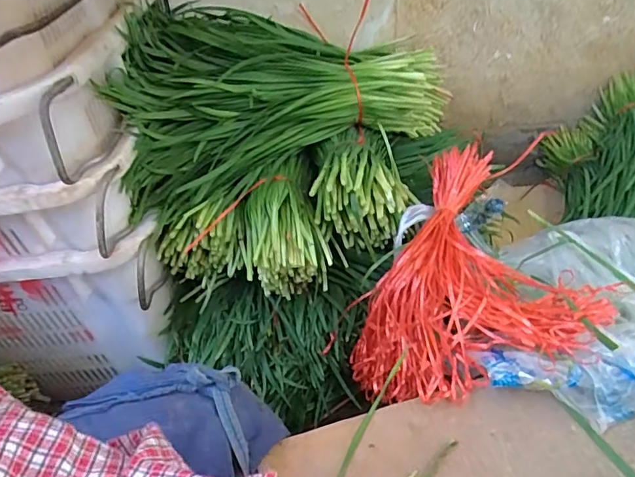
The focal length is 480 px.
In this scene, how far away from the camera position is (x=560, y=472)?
0.42 m

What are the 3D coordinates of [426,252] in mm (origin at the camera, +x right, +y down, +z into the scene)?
(132, 18, 586)

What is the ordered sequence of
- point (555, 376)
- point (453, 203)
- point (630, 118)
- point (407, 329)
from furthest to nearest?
point (630, 118), point (453, 203), point (407, 329), point (555, 376)

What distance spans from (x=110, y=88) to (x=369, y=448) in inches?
20.04

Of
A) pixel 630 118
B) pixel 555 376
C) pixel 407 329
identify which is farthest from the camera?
pixel 630 118

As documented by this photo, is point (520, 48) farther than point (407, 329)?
Yes

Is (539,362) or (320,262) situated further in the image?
(320,262)

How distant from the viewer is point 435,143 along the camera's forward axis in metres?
0.78

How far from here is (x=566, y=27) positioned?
42.66 inches

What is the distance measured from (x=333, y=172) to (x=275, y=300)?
211mm

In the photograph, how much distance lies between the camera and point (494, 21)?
106.2 centimetres

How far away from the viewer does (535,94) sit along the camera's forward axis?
3.856ft

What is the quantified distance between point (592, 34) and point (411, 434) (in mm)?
1034

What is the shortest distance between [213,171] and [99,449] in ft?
1.41

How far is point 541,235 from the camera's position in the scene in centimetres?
71.3

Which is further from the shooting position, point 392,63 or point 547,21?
point 547,21

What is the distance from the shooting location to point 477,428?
454mm

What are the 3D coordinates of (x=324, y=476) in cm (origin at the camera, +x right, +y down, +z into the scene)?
(0.6, 21.0, 42.2)

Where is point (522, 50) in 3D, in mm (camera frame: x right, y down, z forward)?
(464, -424, 1097)

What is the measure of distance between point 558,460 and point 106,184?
528 millimetres

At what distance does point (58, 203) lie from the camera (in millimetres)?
522

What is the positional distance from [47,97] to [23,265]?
0.23 m

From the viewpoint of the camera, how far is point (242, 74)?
0.67 metres
